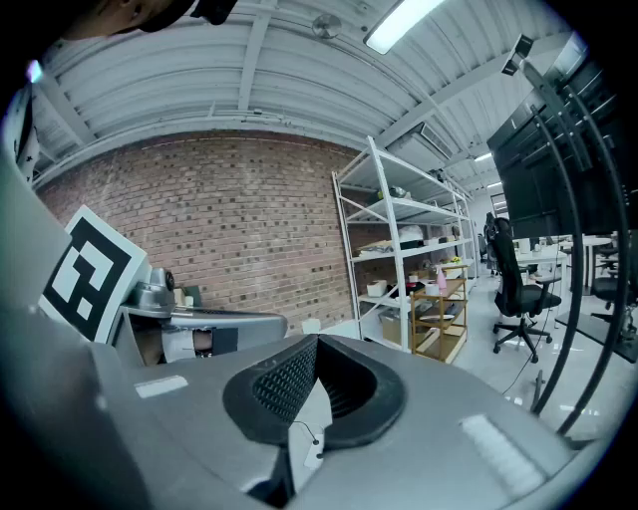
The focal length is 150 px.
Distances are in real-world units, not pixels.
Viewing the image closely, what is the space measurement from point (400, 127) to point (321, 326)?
2663 mm

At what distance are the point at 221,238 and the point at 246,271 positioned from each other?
1.066 ft

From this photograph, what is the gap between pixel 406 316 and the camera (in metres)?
0.979

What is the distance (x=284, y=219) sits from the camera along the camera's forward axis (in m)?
1.276

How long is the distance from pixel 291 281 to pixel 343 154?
5.232ft

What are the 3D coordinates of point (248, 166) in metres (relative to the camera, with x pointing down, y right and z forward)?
(-0.809, -0.631, 1.147)

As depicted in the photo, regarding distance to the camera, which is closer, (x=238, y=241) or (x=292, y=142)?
(x=238, y=241)

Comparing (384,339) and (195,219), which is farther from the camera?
(384,339)

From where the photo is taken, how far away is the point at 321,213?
143.8cm

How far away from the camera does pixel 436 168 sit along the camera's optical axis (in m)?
2.236

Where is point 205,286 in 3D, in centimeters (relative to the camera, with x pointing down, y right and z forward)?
(21.6, -86.2, 97.3)

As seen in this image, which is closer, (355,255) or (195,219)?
(195,219)

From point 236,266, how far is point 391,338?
4.799 feet

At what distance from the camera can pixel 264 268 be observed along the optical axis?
118.0 centimetres

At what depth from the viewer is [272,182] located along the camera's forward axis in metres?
1.240

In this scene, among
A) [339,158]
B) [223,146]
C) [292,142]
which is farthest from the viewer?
[339,158]

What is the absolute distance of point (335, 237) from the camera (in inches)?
58.71

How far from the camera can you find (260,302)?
3.774ft

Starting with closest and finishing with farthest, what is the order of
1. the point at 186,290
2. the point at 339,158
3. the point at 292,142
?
1. the point at 186,290
2. the point at 292,142
3. the point at 339,158

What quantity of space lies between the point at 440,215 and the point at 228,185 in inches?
94.15

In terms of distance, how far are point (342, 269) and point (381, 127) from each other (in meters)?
2.112

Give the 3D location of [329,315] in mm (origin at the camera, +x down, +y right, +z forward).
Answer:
(561, 94, 1414)

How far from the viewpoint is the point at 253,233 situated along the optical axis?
115.7cm
